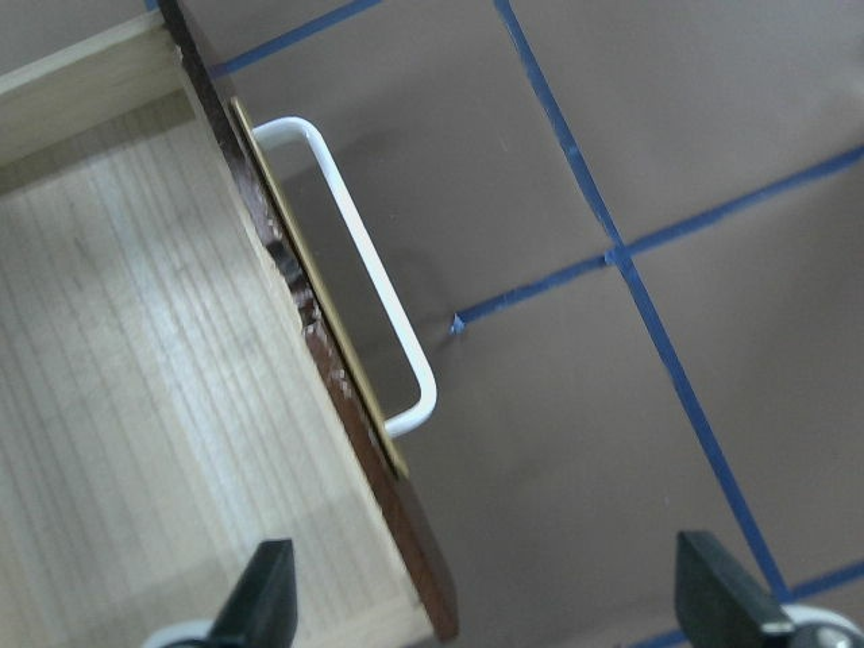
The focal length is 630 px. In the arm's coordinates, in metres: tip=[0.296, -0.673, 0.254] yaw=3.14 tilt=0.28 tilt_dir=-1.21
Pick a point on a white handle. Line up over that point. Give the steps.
White handle: pixel (280, 131)
Spot straight below the gripper: (496, 468)
Offset right in the picture ~ -0.098 m
Offset up in the picture ~ 0.177 m
Picture right, in the arm's axes = (cos(yaw), sin(yaw)) = (cos(3.14), sin(3.14)) = (-1.000, 0.002)
Picture up, in the arm's axes = (-sin(yaw), cos(yaw)) = (-0.002, -1.000)
Move = offset right * picture right + offset up * picture up = -0.098 * (-1.000, 0.002) + 0.177 * (-0.002, -1.000) = (0.098, -0.177) m
Goal = tip + move = (0.296, -0.673) + (0.098, -0.177) = (0.394, -0.850) m
Length of the move = sqrt(0.098**2 + (-0.177)**2) = 0.202 m
Lined up before the move (within 0.02 m)? 0.202 >= 0.02, so no
